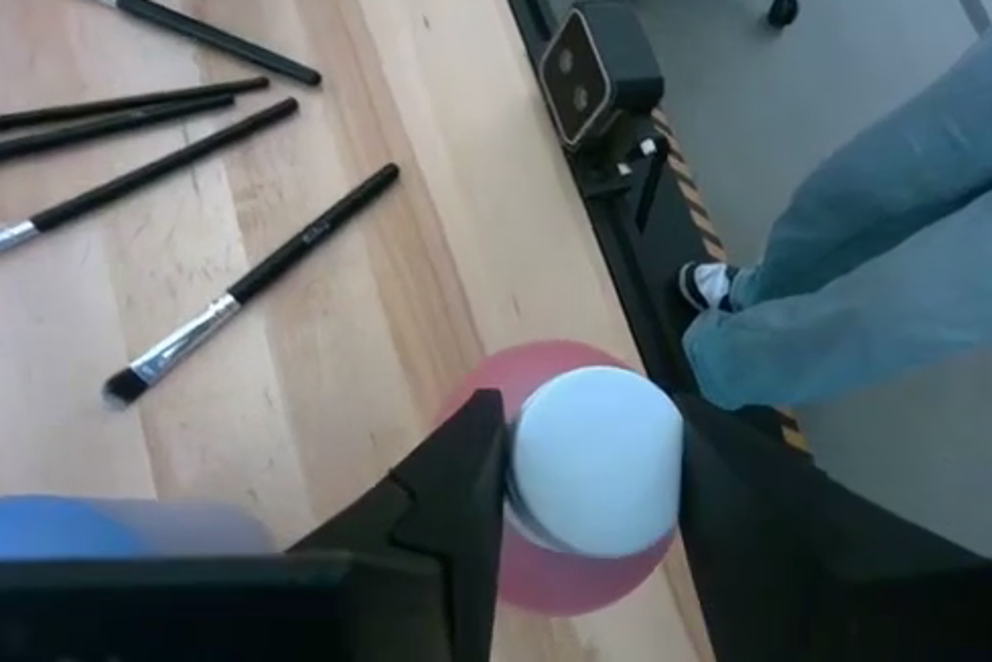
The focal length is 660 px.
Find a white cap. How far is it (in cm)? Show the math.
Pixel: (599, 423)
Edge pixels: (590, 554), (602, 368)
Size in pixels = √((602 − 590)² + (554 − 368)²) = 186 px
Physical size ≈ 2.6 cm
Distance = focal length × physical size ÷ size in pixels = 660 × 2.6 ÷ 186 = 9.2 cm
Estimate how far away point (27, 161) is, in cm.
23.9
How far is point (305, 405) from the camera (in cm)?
24.0
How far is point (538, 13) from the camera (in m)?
0.315
